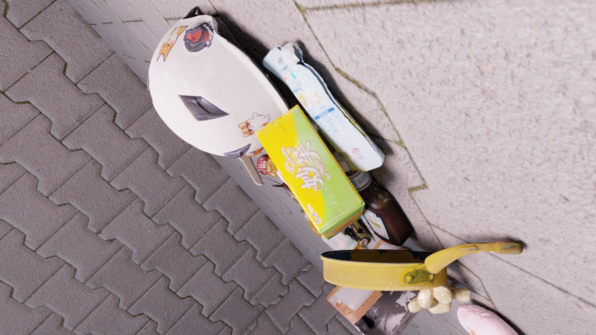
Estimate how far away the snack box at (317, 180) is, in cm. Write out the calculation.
Opposite edges: (275, 118), (347, 226)
True size ≈ 18.9 cm
Size in pixels = √((347 - 275)² + (226 - 118)²) = 130 px
Focal length ≈ 430 px
Distance from the camera = focal length × true size / size in pixels = 430 × 18.9 / 130 = 62.5 cm
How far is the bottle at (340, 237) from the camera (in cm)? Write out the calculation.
Opposite edges: (310, 223), (363, 248)
True size ≈ 15.7 cm
Size in pixels = √((363 - 310)² + (248 - 223)²) = 59 px
Distance from the camera = focal length × true size / size in pixels = 430 × 15.7 / 59 = 114.4 cm
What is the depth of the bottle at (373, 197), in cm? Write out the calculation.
Opposite edges: (336, 151), (397, 245)
True size ≈ 17.6 cm
Size in pixels = √((397 - 336)² + (245 - 151)²) = 112 px
Distance from the camera = focal length × true size / size in pixels = 430 × 17.6 / 112 = 67.6 cm
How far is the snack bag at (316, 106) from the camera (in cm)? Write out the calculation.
Opposite edges: (274, 47), (377, 168)
True size ≈ 20.1 cm
Size in pixels = √((377 - 274)² + (168 - 47)²) = 159 px
Distance from the camera = focal length × true size / size in pixels = 430 × 20.1 / 159 = 54.4 cm
